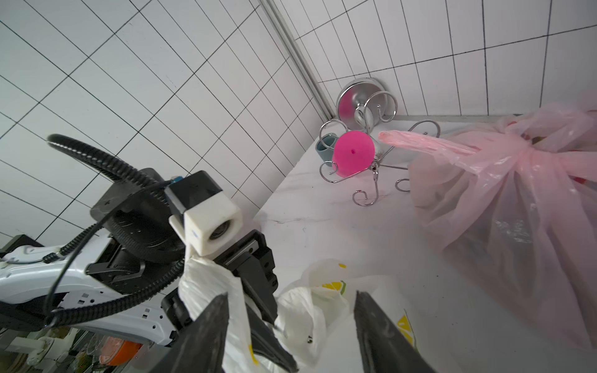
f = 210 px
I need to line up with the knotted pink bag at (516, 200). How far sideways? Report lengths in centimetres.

22.0cm right.

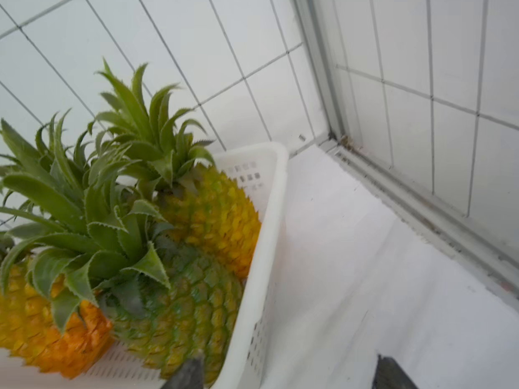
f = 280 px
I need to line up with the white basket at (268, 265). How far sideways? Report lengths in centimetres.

1.9cm left.

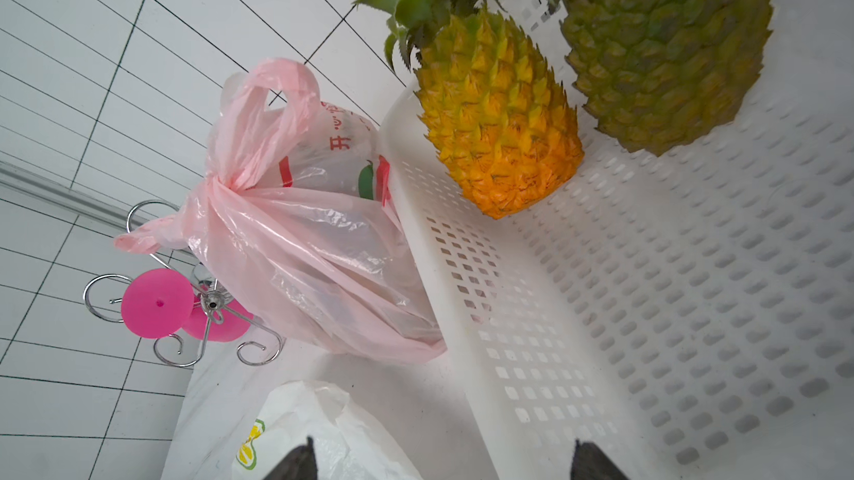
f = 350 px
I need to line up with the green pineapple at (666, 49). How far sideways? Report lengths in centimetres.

11.0cm right.

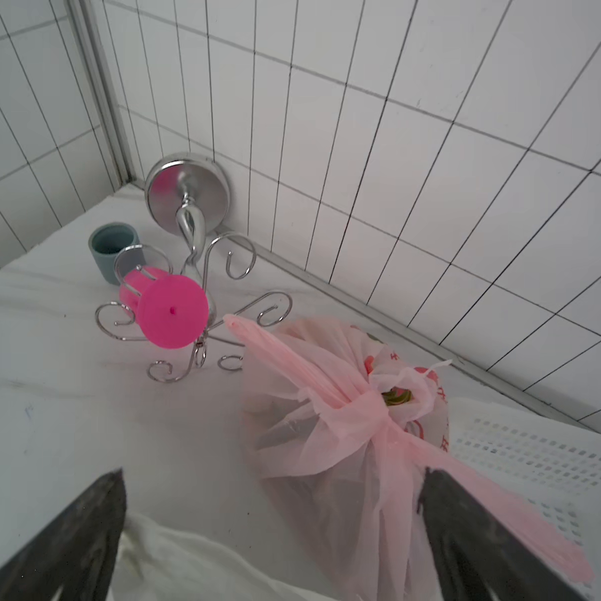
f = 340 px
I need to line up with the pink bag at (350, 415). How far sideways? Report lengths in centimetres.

6.3cm right.

